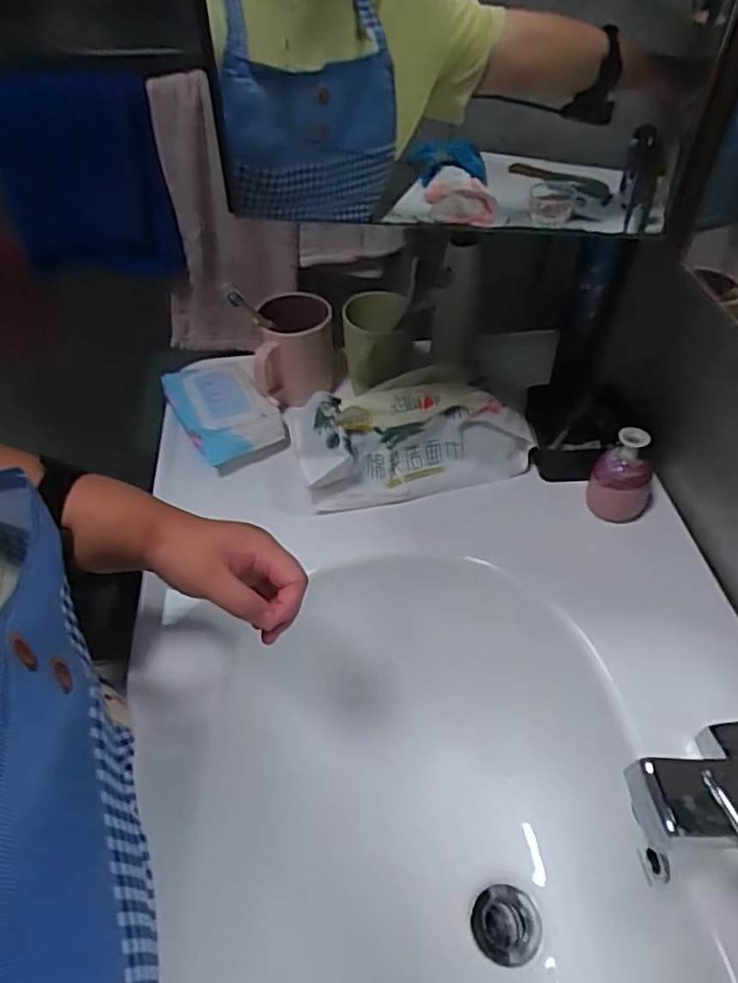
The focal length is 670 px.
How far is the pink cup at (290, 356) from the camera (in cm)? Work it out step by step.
Edge pixels: (295, 292), (295, 407)
True size ≈ 13.0 cm
Size in the image = 407 − 292 = 115 px
Distance = focal length × true size / size in the image = 670 × 13.0 / 115 = 75.7 cm
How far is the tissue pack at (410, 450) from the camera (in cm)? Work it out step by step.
Edge pixels: (299, 466), (524, 416)
True size ≈ 23.5 cm
Size in the image = √((524 − 299)² + (466 − 416)²) = 230 px
Distance = focal length × true size / size in the image = 670 × 23.5 / 230 = 68.5 cm
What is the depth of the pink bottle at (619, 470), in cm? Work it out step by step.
Edge pixels: (623, 427), (623, 524)
True size ≈ 9.2 cm
Size in the image = 524 − 427 = 97 px
Distance = focal length × true size / size in the image = 670 × 9.2 / 97 = 63.5 cm
